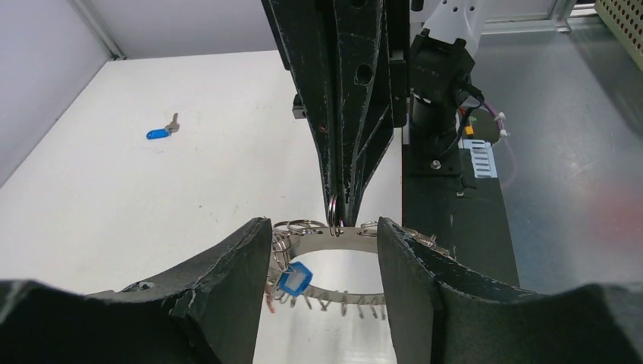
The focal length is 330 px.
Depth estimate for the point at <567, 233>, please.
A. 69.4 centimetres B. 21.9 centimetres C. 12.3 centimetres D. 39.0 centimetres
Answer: D. 39.0 centimetres
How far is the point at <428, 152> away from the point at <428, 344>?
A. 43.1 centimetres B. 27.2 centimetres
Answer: A. 43.1 centimetres
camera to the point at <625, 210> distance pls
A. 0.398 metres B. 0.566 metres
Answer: A. 0.398 metres
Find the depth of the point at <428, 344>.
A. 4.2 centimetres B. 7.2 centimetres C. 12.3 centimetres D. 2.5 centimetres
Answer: B. 7.2 centimetres
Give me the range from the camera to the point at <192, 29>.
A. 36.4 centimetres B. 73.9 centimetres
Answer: B. 73.9 centimetres
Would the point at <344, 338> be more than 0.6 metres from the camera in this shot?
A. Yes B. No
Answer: B. No
